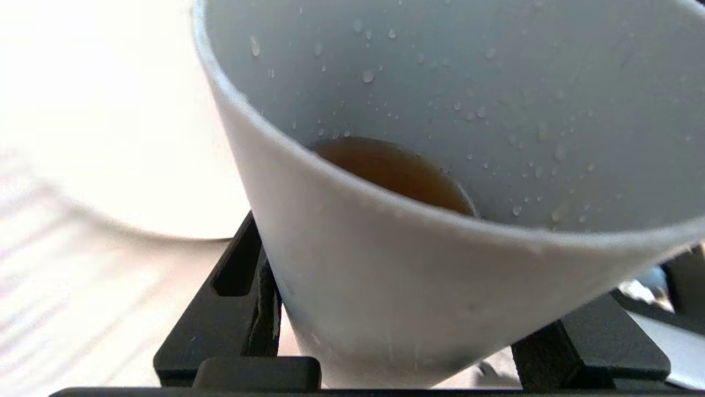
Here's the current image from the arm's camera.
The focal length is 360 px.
Find the depth of the spot at pixel (210, 225).
1) 86mm
2) 55mm
3) 210mm
4) 134mm
=> 3
Is the spot at pixel (110, 337) less than 400mm out from the lens?
1) No
2) Yes
=> 2
Distance from the spot at pixel (210, 225) to the spot at pixel (110, 337)?
1) 75mm
2) 152mm
3) 37mm
4) 18mm
=> 1
Is the spot at pixel (658, 324) more than 170mm from where the picture was taken?
1) No
2) Yes
=> 2
What's farther from the viewpoint: the spot at pixel (41, 379) or the spot at pixel (118, 249)?
1) the spot at pixel (41, 379)
2) the spot at pixel (118, 249)
=> 2
how far is the spot at pixel (118, 249) from the spot at pixel (658, 324) in real life
1) 430mm
2) 744mm
=> 1
nearer the camera? the spot at pixel (139, 284) or the spot at pixel (661, 322)
1) the spot at pixel (139, 284)
2) the spot at pixel (661, 322)
=> 1
I need the actual distance from the spot at pixel (41, 379) to the spot at pixel (661, 322), not the on-screen one.
1) 219mm
2) 447mm
=> 2
